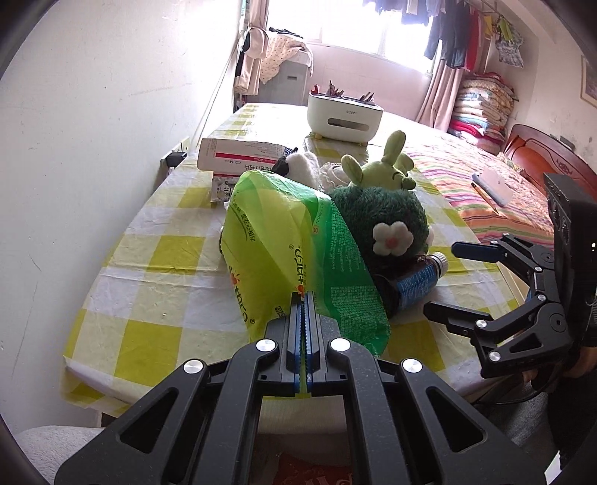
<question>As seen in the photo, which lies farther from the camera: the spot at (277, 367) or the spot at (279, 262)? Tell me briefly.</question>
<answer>It's the spot at (279, 262).</answer>
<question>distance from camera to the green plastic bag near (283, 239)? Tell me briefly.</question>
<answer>I'd say 12.3 cm.</answer>
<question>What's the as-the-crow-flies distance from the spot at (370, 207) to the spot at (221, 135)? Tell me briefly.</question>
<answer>About 50.0 cm.</answer>
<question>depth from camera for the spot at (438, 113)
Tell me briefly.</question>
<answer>The depth is 216.6 cm.</answer>
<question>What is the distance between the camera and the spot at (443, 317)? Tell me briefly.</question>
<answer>Roughly 13.1 cm from the viewpoint.</answer>
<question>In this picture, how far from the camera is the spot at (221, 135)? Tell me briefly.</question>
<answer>52.3 cm, roughly.</answer>
